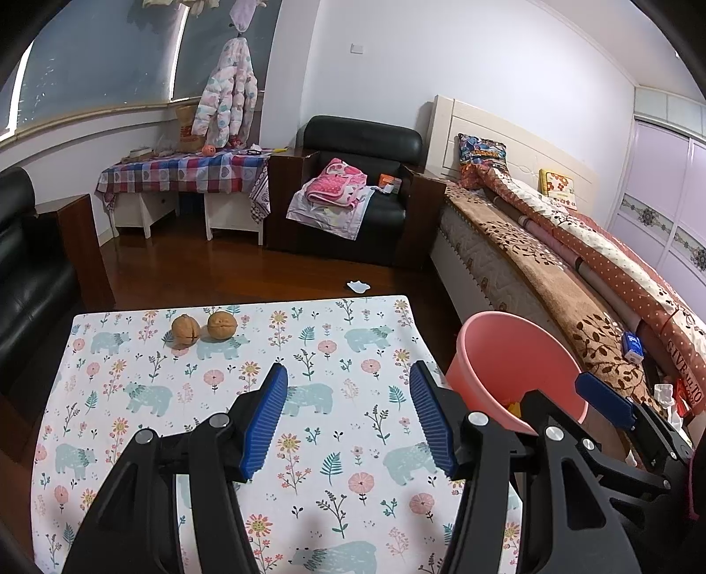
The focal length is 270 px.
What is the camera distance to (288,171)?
124.6cm

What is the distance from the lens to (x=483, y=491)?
4.8 cm

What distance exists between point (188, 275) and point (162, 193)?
85.9 cm

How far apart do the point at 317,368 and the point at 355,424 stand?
8.1cm

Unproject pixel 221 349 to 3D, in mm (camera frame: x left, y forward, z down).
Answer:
(154, 296, 59)

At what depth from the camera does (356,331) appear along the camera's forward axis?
0.36 metres

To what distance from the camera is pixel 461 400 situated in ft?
0.29

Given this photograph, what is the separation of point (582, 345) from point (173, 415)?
71.2 cm

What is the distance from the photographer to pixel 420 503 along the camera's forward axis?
18.7 cm

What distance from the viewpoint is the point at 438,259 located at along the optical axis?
138.0 centimetres

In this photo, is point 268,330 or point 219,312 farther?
point 268,330

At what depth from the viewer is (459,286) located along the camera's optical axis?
1.11 m

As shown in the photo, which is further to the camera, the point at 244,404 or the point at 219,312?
the point at 219,312

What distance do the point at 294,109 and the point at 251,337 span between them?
73.79 inches

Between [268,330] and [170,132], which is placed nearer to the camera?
[268,330]

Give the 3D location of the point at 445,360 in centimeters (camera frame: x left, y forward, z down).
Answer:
(-38.7, 104.1, 24.4)

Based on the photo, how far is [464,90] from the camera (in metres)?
1.46
